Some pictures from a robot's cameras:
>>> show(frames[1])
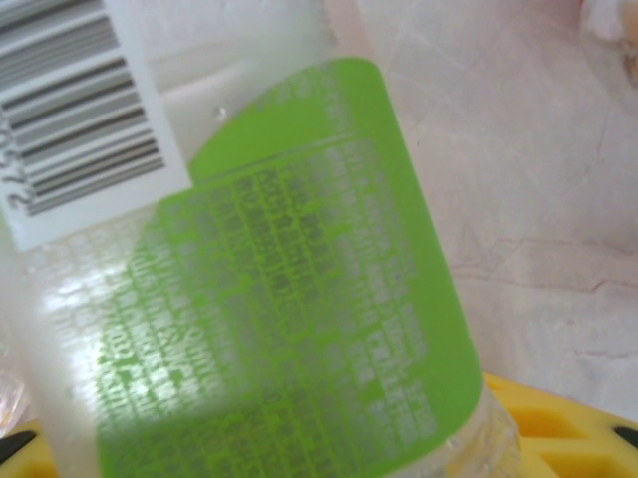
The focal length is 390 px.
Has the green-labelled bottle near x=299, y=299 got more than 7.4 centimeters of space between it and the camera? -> No.
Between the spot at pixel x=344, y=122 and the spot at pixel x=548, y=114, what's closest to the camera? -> The spot at pixel x=344, y=122.
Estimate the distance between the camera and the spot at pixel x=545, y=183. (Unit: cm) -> Roughly 9.1 centimeters.
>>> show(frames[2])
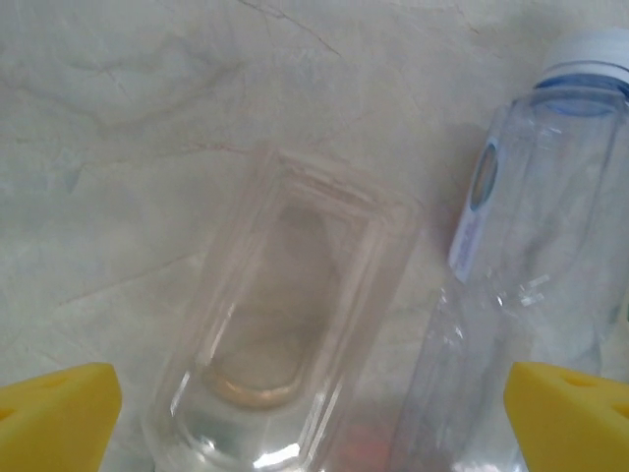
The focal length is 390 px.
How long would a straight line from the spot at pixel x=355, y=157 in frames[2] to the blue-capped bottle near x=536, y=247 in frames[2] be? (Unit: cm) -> Roughly 9.0 centimeters.
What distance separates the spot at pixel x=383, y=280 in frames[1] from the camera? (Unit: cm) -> Roughly 4.5 centimeters.
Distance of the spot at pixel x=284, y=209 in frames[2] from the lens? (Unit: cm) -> Roughly 16.4 centimeters.
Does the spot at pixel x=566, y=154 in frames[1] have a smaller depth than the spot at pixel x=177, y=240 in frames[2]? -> Yes.
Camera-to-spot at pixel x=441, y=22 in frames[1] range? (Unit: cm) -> Roughly 9.1 centimeters.
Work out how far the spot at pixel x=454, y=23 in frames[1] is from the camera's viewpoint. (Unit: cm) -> Roughly 9.1 centimeters.
